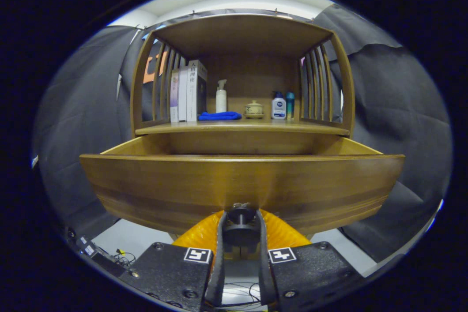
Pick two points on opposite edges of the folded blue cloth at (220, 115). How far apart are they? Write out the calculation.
Real span ≈ 14.8 cm
Edge pixels: (198, 116), (241, 115)
Apparent span = √((241 - 198)² + (116 - 115)²) = 43 px
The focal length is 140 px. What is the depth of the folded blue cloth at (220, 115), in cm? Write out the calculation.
Distance from the camera = focal length × real span / apparent span = 140 × 14.8 / 43 = 48.2 cm
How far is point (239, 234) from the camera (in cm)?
9.7
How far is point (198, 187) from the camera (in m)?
0.13
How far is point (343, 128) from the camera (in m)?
0.29
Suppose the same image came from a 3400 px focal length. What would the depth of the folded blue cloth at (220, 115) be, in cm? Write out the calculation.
Distance from the camera = focal length × real span / apparent span = 3400 × 14.8 / 43 = 1170.2 cm
